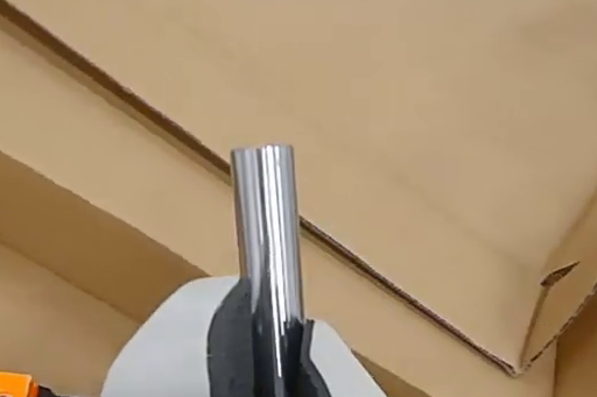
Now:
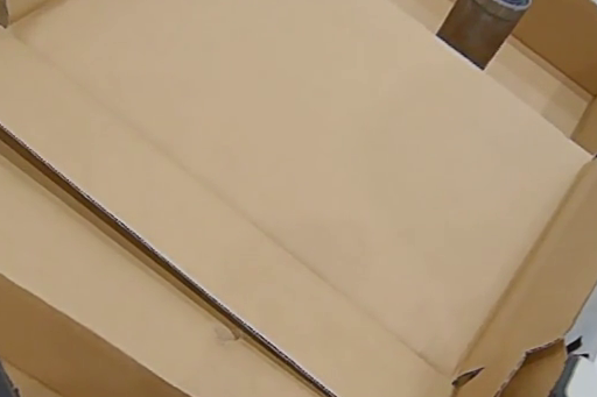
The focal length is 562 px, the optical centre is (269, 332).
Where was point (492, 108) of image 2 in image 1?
out of view
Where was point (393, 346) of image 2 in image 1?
[474, 244]
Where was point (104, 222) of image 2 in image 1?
[151, 122]
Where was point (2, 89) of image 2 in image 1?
out of view
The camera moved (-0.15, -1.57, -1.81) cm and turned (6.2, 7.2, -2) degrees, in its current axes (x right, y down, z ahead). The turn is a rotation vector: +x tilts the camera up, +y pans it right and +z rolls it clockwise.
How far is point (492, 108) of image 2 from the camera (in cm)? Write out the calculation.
In image 1: out of view, so can't triangulate
Depth by eye ≈ 35.8 cm
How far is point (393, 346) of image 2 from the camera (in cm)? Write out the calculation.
In image 1: (474, 244)
Lens distortion: small
With the camera's turn undone = (474, 244) rotated by (-6.2, -7.2, 2) degrees = (397, 313)
Shift in y = 313 - 346 = -33 px
Pixels from centre = 313 - 332 = -19 px
Depth = (focal length × move down - pixels from centre × move ahead) / shift = (562 × (-1.57) - (-19) × (-1.81)) / (-33) = (-882.34 - 34.39) / (-33) = -916.73 / (-33) = 27.8 cm
